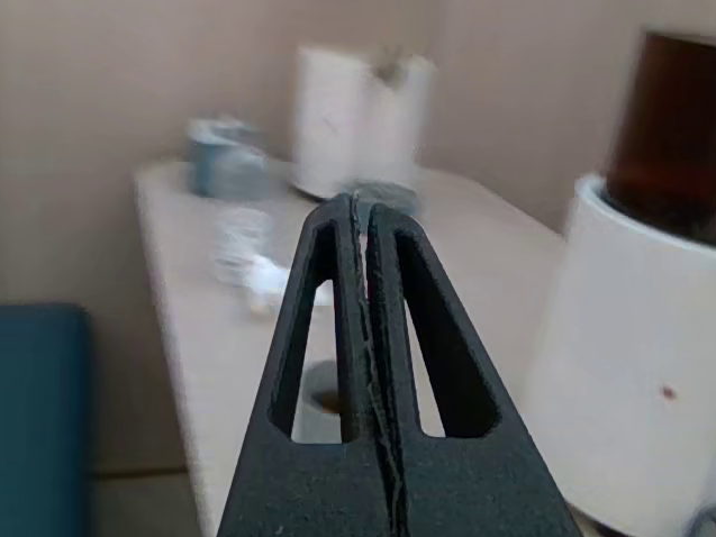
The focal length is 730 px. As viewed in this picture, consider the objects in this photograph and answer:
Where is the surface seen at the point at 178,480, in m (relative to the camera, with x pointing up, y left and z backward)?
(-0.472, 0.405, -1.610)

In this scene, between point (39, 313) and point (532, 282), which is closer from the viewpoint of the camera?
point (532, 282)

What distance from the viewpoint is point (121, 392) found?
1.499 metres

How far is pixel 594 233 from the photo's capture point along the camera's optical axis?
53.1cm

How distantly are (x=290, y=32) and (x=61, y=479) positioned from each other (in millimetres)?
850

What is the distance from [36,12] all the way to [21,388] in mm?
604

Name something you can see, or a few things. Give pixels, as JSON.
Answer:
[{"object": "cup", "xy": [317, 400]}]

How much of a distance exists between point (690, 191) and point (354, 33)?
38.61 inches

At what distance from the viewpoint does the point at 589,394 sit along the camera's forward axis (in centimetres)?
54.7

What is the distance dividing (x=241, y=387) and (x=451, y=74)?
0.993 meters

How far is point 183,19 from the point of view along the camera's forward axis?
48.48 inches

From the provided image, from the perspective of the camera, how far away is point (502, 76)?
5.019 feet

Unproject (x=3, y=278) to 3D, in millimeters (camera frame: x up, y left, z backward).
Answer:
(-18, 660, -1301)

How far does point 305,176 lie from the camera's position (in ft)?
3.898

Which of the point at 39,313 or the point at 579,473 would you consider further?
the point at 39,313

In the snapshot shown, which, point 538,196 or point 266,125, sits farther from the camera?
point 538,196

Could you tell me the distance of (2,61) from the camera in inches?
45.02

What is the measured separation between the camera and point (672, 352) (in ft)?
1.641
